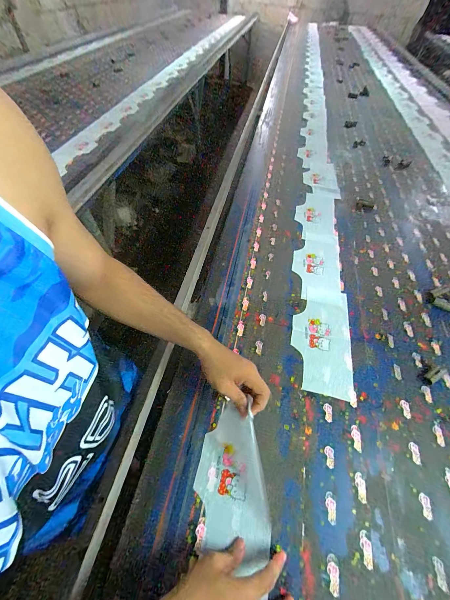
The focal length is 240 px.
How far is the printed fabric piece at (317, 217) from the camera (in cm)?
86.9
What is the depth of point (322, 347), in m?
0.581
